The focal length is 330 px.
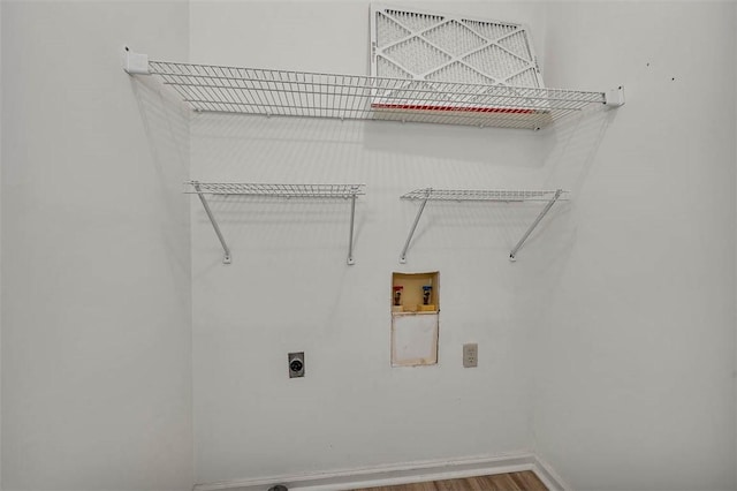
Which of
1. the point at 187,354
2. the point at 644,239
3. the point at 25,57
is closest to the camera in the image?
the point at 25,57

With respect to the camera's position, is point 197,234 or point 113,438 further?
point 197,234

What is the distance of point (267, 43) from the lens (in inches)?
52.3

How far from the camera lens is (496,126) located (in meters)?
1.50

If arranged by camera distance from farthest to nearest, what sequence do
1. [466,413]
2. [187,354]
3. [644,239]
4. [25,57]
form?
[466,413], [187,354], [644,239], [25,57]

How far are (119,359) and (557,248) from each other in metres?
1.63

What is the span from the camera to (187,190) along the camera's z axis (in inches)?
50.9

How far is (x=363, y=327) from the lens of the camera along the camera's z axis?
1458 millimetres

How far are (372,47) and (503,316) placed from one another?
4.26ft

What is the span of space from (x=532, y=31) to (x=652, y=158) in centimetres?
88

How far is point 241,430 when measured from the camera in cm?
139

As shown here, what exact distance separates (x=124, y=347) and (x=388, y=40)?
1.41 meters

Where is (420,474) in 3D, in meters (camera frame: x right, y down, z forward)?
(0.24, 1.05, 1.51)

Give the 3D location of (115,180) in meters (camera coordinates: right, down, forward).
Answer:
(-0.69, -0.18, 0.89)

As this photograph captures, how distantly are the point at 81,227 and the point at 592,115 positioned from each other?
1658 millimetres

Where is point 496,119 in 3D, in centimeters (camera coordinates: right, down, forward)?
(56, -55, 143)

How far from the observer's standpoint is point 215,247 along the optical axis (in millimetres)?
1340

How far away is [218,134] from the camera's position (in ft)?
4.36

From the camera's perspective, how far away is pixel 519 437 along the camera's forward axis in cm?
159

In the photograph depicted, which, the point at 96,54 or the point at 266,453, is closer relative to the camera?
the point at 96,54

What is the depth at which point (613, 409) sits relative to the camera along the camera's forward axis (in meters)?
1.16

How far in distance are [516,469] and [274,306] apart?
1373 mm

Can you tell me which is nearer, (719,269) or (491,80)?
(719,269)
